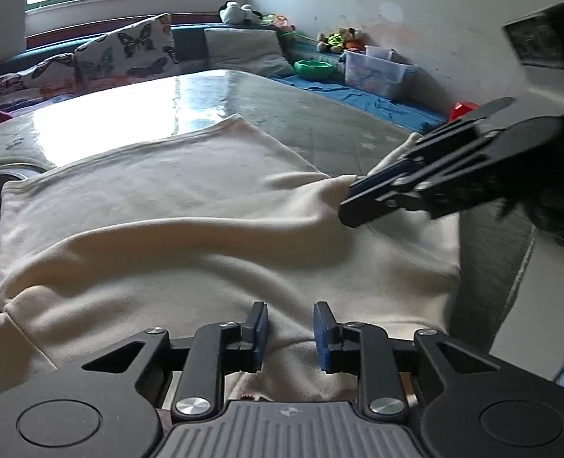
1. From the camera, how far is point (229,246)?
21.3 cm
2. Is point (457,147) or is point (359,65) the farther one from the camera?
point (359,65)
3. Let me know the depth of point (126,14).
206.4 cm
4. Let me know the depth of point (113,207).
24.0 cm
